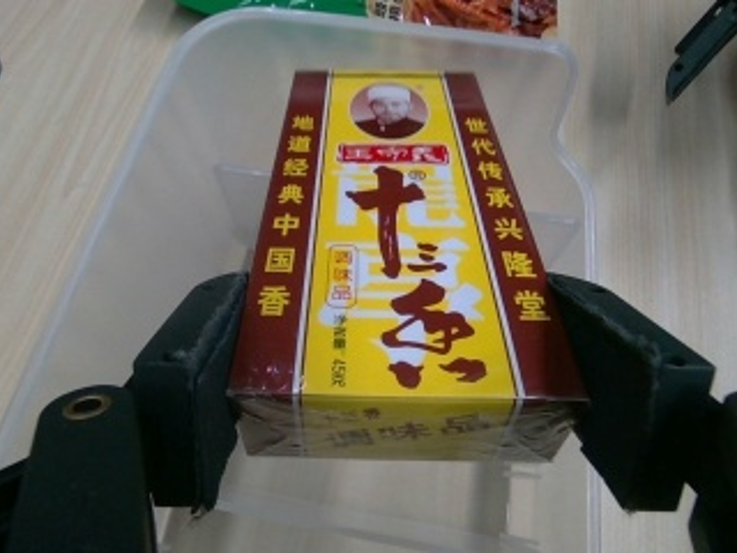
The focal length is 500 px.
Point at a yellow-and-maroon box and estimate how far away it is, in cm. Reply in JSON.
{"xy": [404, 360], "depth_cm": 8.0}
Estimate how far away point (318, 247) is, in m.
0.10
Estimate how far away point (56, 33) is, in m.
0.29
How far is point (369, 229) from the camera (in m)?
0.10
